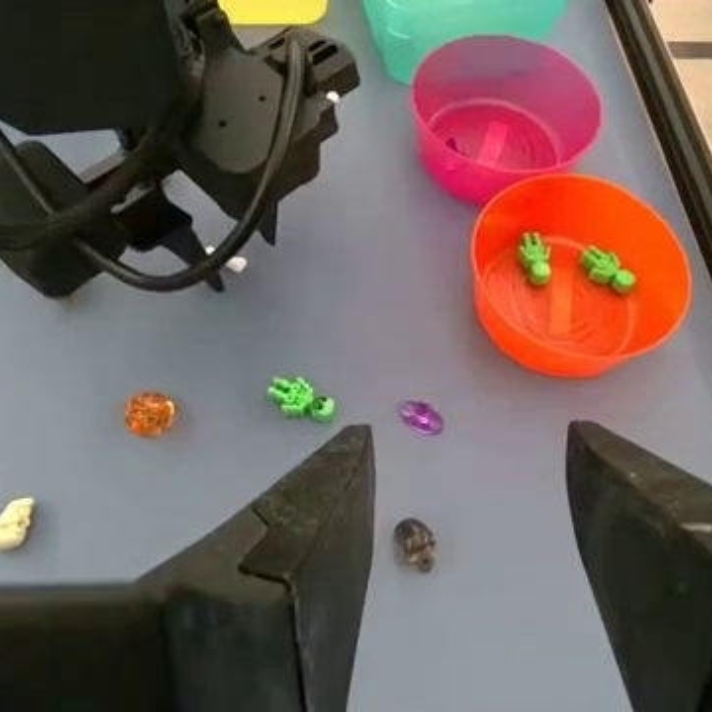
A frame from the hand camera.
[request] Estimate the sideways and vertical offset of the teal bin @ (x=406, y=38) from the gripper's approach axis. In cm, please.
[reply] 1.3 centimetres left, 10.0 centimetres up
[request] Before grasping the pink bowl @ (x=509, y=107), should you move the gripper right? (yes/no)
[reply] yes
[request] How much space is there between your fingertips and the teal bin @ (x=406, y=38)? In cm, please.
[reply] 37.6 centimetres
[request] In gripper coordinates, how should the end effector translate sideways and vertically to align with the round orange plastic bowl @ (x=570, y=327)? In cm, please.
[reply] 8.2 centimetres right, 6.1 centimetres down
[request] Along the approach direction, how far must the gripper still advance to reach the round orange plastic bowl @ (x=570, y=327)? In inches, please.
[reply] 10.0 inches
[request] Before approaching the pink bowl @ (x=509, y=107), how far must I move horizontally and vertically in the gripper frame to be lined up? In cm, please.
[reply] 5.8 centimetres right, 5.8 centimetres up
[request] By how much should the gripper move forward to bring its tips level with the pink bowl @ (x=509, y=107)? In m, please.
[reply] 0.378 metres
